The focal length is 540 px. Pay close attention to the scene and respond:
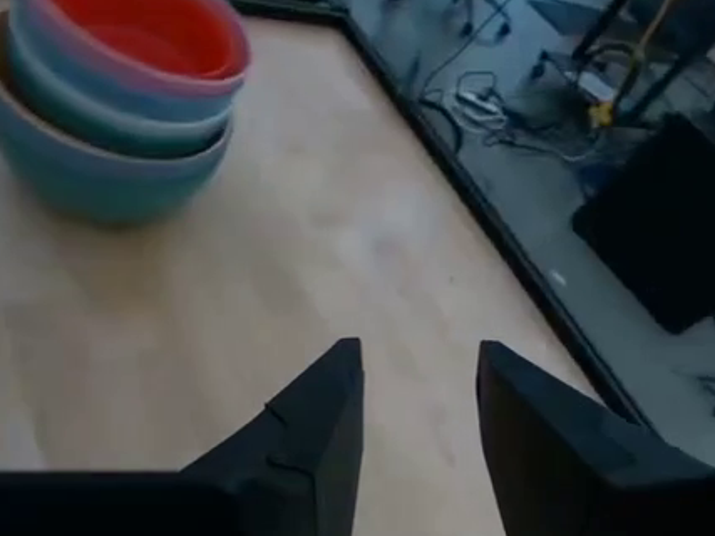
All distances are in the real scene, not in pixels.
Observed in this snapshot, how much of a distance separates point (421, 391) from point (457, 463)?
6.4 centimetres

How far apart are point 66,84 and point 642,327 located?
2.135m

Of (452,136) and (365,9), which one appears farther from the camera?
(365,9)

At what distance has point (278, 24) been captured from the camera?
72.5 centimetres

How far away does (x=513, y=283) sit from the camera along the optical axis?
1.953 ft

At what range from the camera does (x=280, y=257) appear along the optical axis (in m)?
0.481

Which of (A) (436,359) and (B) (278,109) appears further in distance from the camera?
(B) (278,109)

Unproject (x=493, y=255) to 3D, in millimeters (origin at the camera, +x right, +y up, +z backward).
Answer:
(153, 14, -613)

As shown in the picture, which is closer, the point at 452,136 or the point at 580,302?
the point at 580,302

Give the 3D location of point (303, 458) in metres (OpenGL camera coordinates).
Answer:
(-0.006, -0.022, -0.062)

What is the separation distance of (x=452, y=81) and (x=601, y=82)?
92.1 centimetres

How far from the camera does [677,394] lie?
1872 mm

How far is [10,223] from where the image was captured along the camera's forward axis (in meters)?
0.395

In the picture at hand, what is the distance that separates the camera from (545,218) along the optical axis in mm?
2219

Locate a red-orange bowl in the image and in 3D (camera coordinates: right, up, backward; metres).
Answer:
(143,15), at (-0.161, 0.189, -0.409)

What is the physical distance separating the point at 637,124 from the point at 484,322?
2862 mm

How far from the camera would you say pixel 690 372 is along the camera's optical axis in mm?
1987

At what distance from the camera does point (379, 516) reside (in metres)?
0.376
